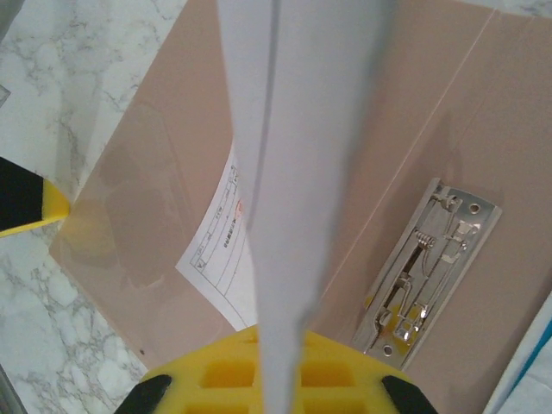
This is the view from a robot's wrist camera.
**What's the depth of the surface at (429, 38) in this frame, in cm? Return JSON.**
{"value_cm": 20.6}

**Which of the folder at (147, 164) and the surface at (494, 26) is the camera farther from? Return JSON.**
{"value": "folder at (147, 164)"}

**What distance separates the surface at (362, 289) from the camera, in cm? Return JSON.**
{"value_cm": 19.2}

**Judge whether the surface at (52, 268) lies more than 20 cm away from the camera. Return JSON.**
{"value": true}

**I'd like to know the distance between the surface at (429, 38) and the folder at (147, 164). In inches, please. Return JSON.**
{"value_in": 8.8}

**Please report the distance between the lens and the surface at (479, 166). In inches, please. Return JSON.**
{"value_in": 7.1}

